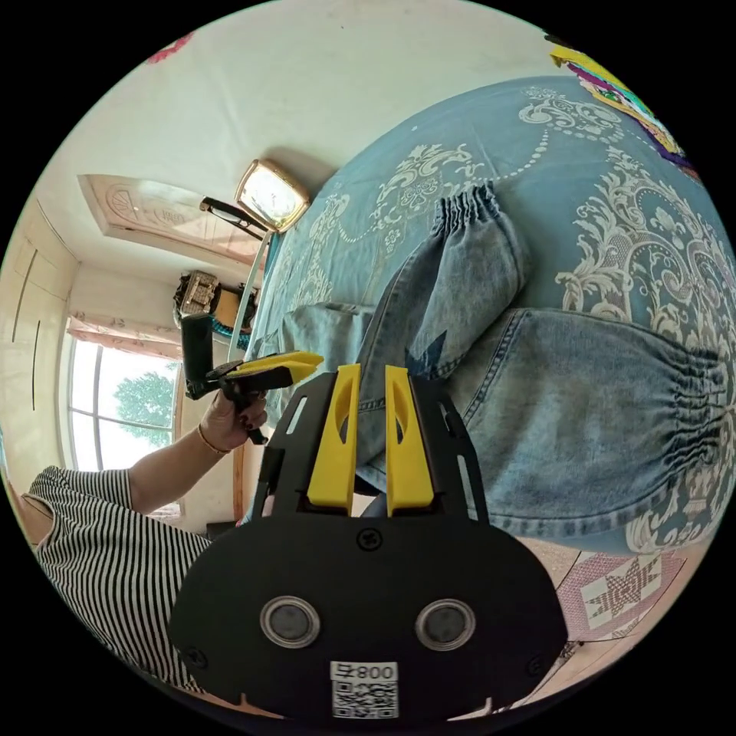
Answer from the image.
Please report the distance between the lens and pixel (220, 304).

201.3 centimeters

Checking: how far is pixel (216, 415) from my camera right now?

24.4 centimeters

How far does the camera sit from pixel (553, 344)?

15.4 centimeters

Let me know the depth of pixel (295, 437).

7.7 centimeters

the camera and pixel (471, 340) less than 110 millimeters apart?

No

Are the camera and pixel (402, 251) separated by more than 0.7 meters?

No

